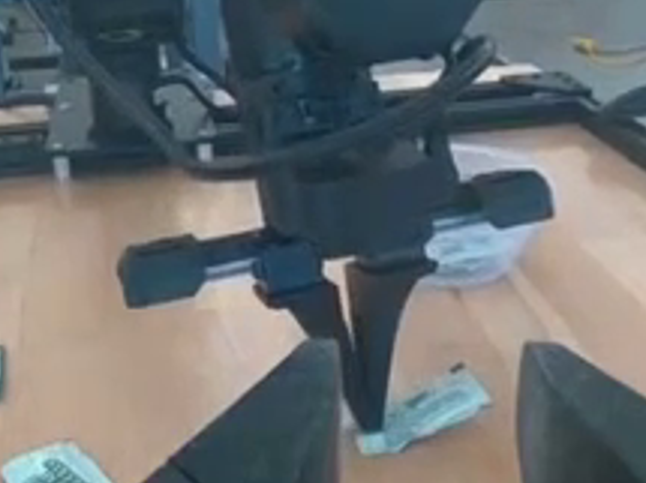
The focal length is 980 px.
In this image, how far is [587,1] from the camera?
4689 mm

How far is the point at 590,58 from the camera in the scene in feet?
13.658

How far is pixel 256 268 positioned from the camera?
0.405m

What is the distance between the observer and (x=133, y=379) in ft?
1.557

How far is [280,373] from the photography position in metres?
0.097

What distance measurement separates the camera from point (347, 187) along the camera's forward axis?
14.66 inches

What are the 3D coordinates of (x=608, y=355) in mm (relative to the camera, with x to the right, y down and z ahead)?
(141, 56, 478)

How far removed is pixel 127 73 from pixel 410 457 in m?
0.409

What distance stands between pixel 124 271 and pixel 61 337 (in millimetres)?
142

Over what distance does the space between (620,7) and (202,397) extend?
453.2cm

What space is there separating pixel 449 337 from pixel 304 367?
0.408 meters

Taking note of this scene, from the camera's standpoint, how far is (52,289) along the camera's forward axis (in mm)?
568

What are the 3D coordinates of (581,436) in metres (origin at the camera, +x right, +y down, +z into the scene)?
(0.023, 0.017, 0.085)

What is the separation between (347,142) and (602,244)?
0.286 meters

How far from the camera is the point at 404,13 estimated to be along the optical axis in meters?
0.327

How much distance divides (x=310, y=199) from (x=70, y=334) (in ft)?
0.658

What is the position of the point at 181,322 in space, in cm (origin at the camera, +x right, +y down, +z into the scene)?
(-7.5, 4.3, 52.4)

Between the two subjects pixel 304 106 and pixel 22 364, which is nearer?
pixel 304 106

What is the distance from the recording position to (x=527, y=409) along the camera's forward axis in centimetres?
10.1
